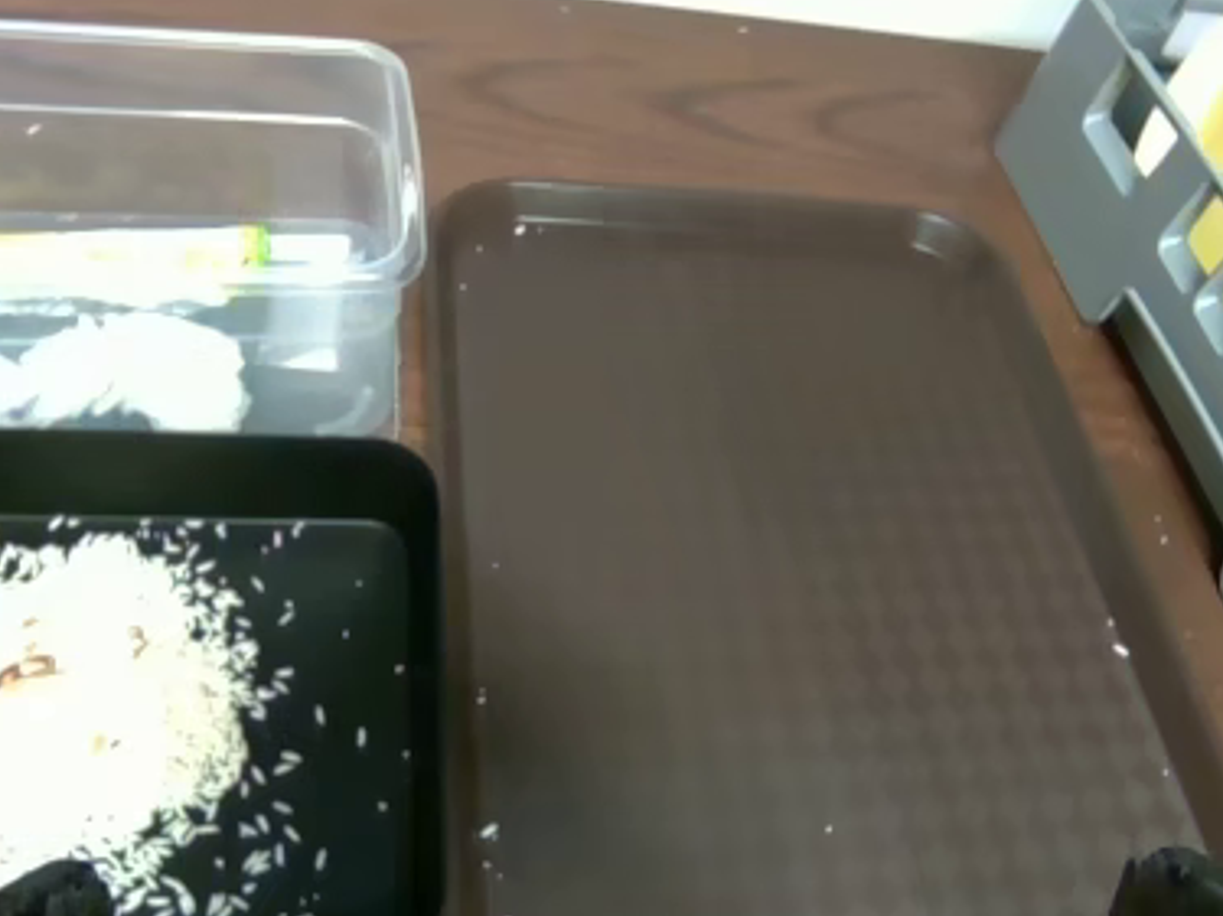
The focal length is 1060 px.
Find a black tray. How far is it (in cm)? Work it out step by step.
Position in the image: (833, 735)
Edges: (451, 648), (1168, 632)
Span in the image = sqrt((1168 - 451)**2 + (648 - 632)**2) = 717 px
Real span ~ 29.4 cm
Depth = focal length * real span / span in the image = 1060 * 29.4 / 717 = 43.5 cm
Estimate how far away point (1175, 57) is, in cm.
59.3
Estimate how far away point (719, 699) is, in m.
0.396
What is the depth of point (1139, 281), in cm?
51.7
